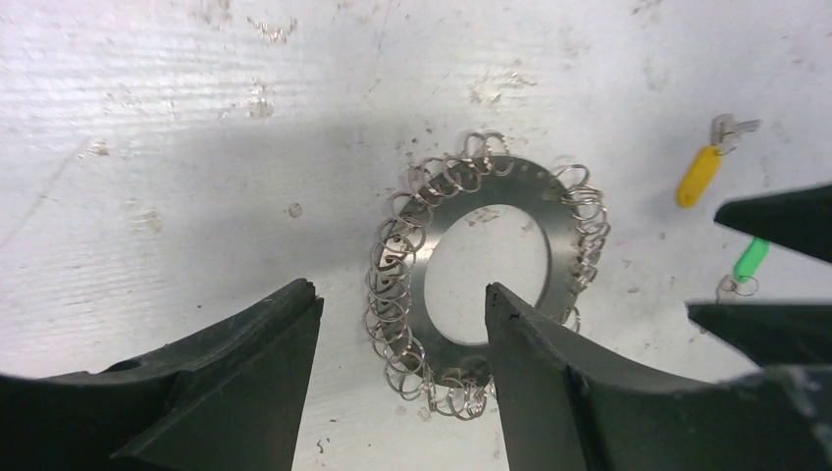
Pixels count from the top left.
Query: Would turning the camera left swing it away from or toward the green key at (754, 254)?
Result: away from
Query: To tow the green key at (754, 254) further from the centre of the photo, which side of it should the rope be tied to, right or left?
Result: right
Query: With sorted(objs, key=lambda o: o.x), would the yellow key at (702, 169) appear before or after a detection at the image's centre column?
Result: after
